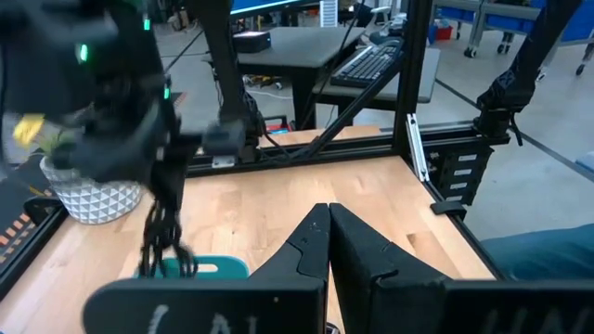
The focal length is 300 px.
Q1. Relative to the camera, is the point at (256, 305) nearer than the point at (329, 186)? Answer yes or no.
A1. Yes.

Q2. From this vantage point, how far off is the point at (169, 156)? Measure in millimetres. Digits only.
A2. 287

Q3. Looking at this photo, what's the depth of the point at (83, 217)? Measure in millimetres. Digits only.
A3. 567

Q4. Need depth of the point at (416, 21) from the camera. Measure in millimetres. Digits only.
A4. 589

Q5. Please estimate how far the point at (416, 21) lies from the point at (83, 217). Measure in millimetres. Digits only.
A5. 748

Q6. Find the difference in distance from the camera, the point at (385, 56) versus the point at (148, 205). Measure in millimetres. Digits only.
A6. 523

Q7. what is distance between the point at (169, 156) and the point at (256, 305)
Measure in millimetres. Digits only.
A7. 281

